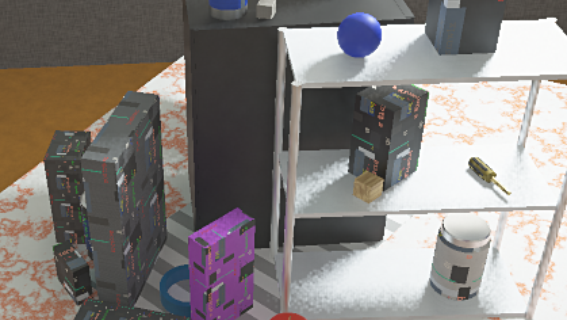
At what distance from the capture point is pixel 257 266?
1343 millimetres

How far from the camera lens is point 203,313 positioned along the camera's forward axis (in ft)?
3.88

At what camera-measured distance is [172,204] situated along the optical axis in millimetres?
1470

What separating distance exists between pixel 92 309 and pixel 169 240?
0.23m

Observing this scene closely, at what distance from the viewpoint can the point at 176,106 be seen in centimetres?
175.3

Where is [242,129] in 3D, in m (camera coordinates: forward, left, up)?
(1.237, 0.063, 0.047)

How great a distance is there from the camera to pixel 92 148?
1.10 m

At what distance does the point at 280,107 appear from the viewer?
3.912 ft

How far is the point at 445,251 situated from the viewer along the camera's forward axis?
1.25m

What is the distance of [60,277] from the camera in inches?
50.17

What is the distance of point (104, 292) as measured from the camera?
121.6 cm

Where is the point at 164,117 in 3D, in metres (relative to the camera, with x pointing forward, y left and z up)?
(1.715, 0.256, 0.092)

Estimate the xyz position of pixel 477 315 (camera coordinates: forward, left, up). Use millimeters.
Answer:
(1272, -289, -235)

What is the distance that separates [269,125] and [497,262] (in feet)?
1.46

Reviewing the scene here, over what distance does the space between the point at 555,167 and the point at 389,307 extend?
0.54 m
